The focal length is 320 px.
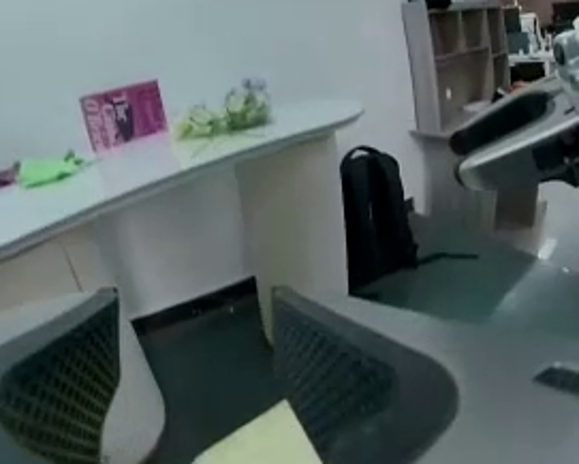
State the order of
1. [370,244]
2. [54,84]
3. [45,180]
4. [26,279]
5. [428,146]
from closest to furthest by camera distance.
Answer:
[26,279], [45,180], [54,84], [370,244], [428,146]

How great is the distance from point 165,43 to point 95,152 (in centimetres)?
41.9

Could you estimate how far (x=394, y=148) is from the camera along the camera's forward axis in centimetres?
152.6

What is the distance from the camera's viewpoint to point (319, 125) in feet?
2.15

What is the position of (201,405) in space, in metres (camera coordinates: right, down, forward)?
(-0.232, 0.530, 0.948)

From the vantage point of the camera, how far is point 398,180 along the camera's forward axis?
1.22m

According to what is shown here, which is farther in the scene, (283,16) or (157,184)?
(283,16)

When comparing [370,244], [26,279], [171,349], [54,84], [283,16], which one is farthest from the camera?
[370,244]

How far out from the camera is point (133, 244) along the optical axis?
103.7 centimetres

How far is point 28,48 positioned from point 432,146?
1.76 m

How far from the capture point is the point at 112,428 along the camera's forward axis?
0.67m

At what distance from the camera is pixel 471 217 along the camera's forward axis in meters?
1.60

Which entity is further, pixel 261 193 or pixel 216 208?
pixel 216 208

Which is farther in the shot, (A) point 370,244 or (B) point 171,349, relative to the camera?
(A) point 370,244

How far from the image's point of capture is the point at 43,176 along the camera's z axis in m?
0.55

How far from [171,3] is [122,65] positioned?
26.3 cm

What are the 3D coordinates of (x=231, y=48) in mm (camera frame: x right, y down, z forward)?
(-170, -608, 947)

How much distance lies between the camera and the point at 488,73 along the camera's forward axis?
165.3 cm

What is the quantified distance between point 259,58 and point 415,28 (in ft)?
2.60

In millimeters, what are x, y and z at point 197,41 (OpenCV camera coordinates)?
(-273, -604, 878)

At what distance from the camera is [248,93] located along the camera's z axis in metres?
0.70

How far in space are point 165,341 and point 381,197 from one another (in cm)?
95.1

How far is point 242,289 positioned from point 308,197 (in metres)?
0.67
